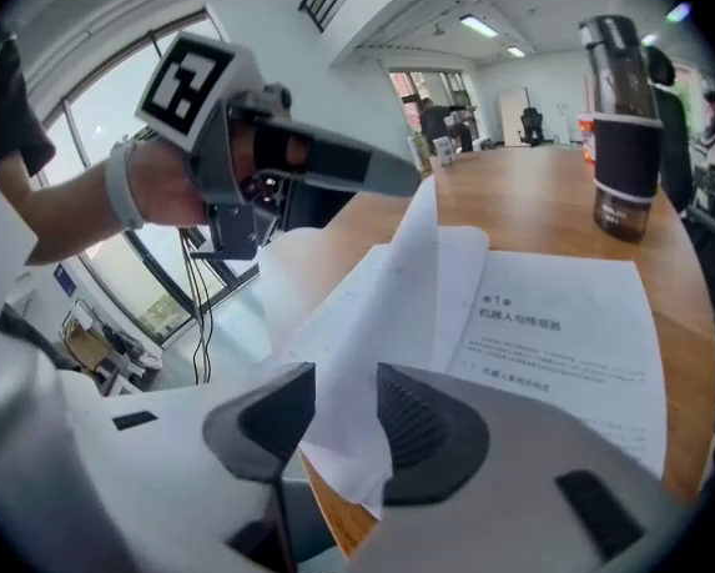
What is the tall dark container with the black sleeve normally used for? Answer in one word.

Drinking

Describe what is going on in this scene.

A person wearing a hand-held gripper device with a black and white square marker is holding up a page of an open book on a wooden table. Another gripper's jaws are in the foreground, and a dark bottle stands on the table. Behind them is a bright room with large windows, ceiling lights and a few people in the background.

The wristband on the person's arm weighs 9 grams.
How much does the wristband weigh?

9 grams

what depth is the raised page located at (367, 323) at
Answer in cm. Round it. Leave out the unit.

21

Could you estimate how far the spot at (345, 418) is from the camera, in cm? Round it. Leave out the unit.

14

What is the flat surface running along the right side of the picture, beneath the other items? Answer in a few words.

A wooden table

